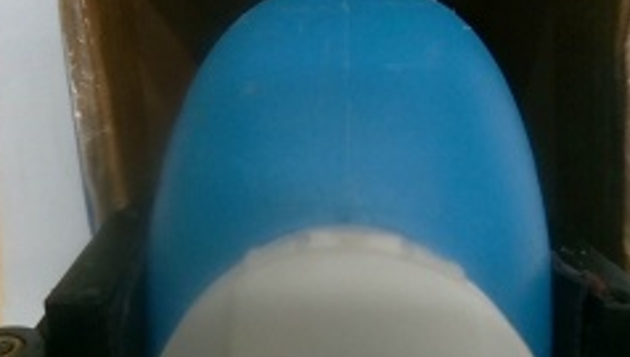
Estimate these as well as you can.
closer to viewer the surface at (300, 175) vs the surface at (144, 165) ... surface at (300, 175)
the surface at (11, 318) depth from viewpoint (inches) ... 11.0
the surface at (17, 300) vs the surface at (136, 228) closest ... surface at (136, 228)
deeper of the surface at (93, 157) and the surface at (546, 273) ... surface at (93, 157)
